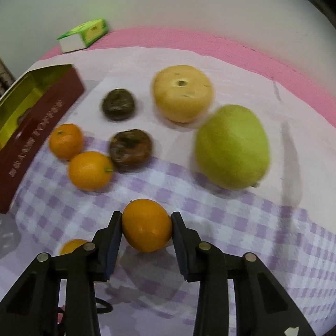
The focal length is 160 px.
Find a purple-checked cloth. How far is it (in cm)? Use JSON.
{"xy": [237, 219], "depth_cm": 12.0}
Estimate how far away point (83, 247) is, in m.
0.076
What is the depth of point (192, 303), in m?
0.098
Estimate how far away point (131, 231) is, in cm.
9.9
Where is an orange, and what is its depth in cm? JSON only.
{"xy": [147, 225], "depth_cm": 9.7}
